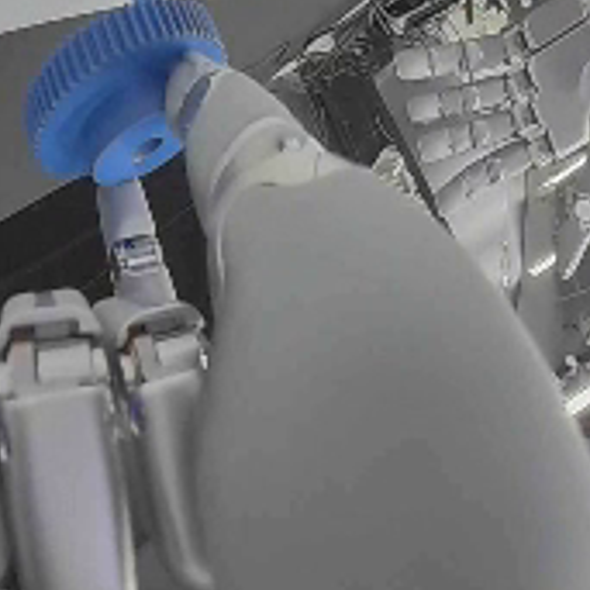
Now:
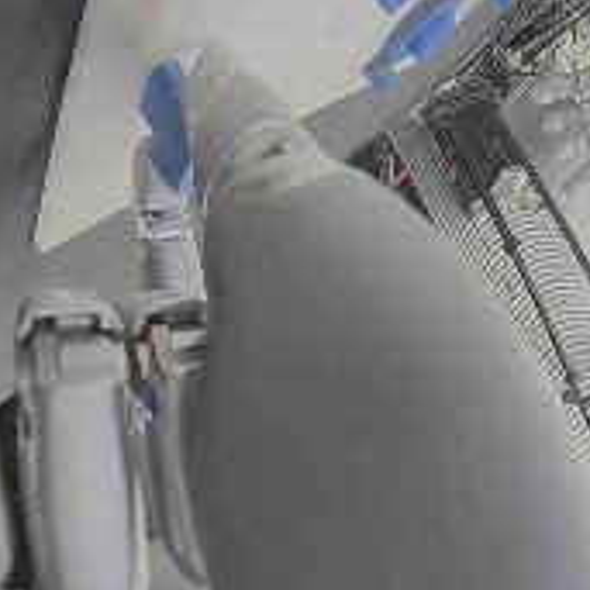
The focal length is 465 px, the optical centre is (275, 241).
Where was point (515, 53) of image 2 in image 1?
[399, 17]
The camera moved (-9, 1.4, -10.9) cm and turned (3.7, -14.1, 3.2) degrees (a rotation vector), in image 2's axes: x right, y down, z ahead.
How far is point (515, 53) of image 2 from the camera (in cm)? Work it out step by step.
Match in image 1: (399, 17)
Lens distortion: too large to triangulate
Estimated depth ≈ 81.3 cm
